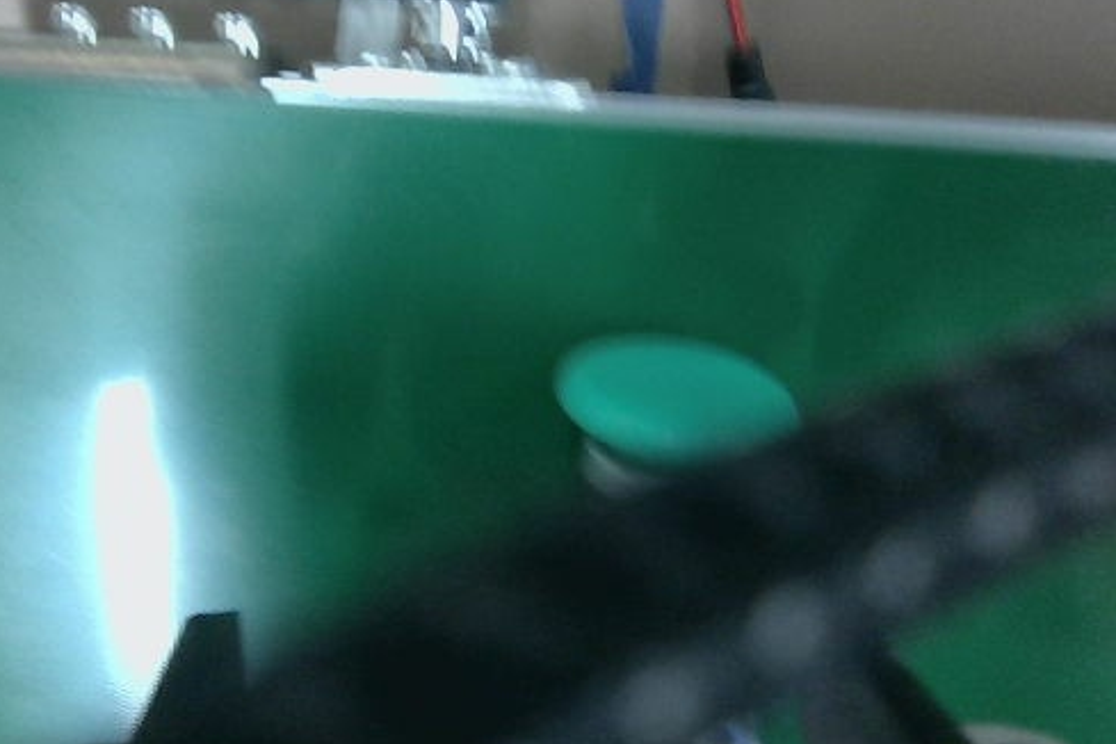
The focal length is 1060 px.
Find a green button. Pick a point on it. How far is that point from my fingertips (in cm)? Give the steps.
Where the fingertips would meet: at (512, 643), depth ≈ 16.0 cm
Green button: at (660, 398), depth ≈ 17.9 cm
Forward = object depth − fingertip depth = 17.9 − 16.0 = 1.9 cm
Right of the fingertips ≈ 2.7 cm
Down from the fingertips ≈ -3.5 cm
Distance = √(forward² + right² + down²) = √(1.9² + 2.7² + (-3.5)²) = 4.8 cm
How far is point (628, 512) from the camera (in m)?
0.136
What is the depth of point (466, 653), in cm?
12.3
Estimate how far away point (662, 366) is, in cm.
18.3
